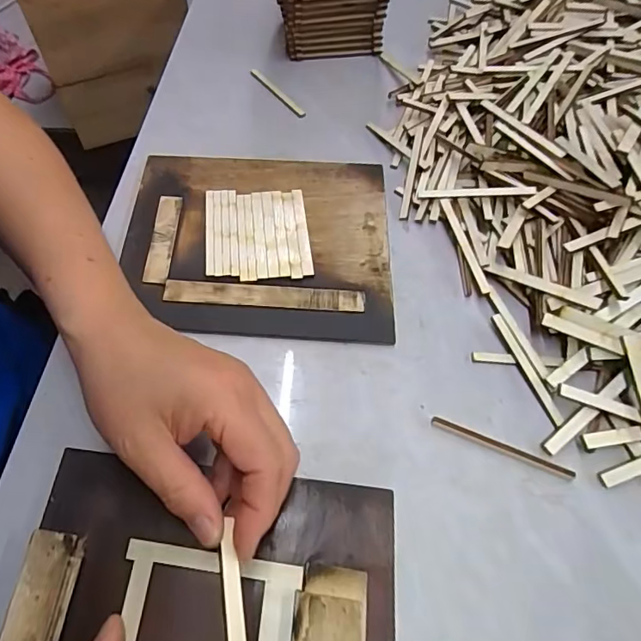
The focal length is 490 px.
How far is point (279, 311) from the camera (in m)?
0.364
